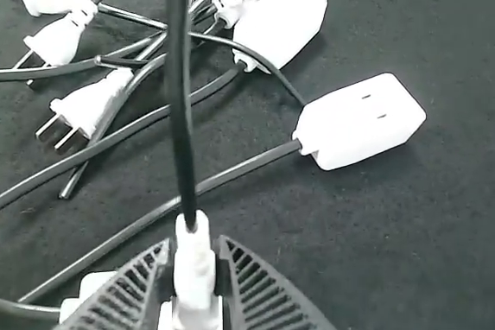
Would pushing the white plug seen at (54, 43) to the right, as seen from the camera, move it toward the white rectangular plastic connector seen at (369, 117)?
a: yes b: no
a: yes
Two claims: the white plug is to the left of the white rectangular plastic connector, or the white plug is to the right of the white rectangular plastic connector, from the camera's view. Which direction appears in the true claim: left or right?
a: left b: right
a: left
